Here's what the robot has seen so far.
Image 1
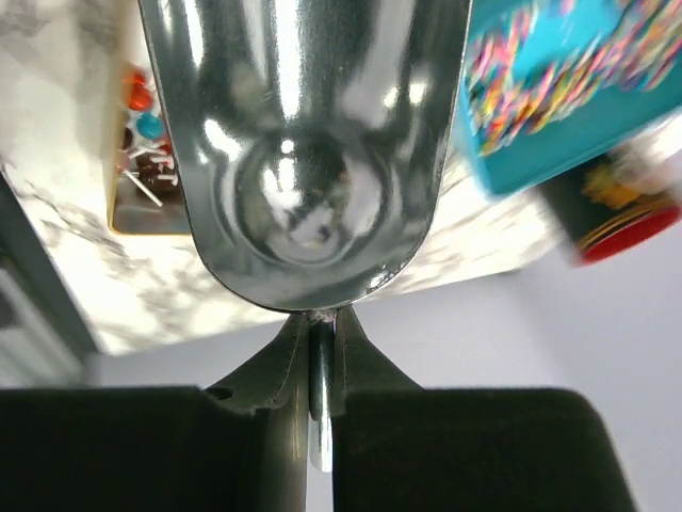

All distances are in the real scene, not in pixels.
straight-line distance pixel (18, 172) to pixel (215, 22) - 225 mm
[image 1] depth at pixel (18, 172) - 238 mm
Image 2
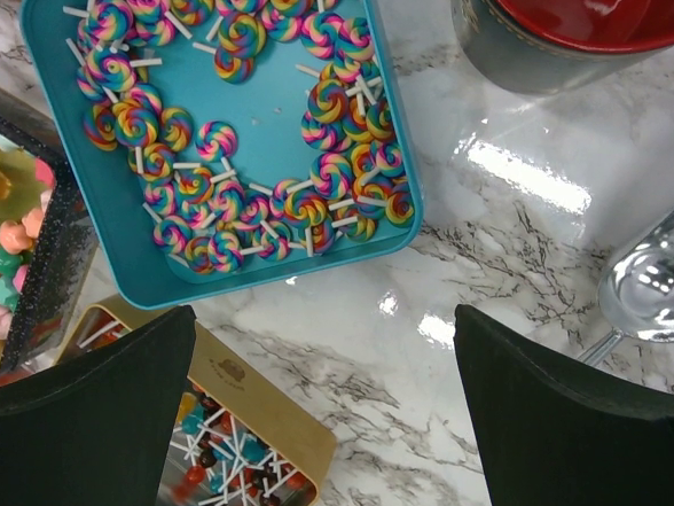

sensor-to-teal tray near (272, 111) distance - 278 mm
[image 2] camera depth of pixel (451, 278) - 279 mm
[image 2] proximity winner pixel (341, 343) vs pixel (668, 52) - pixel (668, 52)
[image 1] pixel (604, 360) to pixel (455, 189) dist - 455 mm
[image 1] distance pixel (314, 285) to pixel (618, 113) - 336 mm
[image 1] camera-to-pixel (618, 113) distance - 328 mm
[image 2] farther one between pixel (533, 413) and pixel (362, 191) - pixel (362, 191)
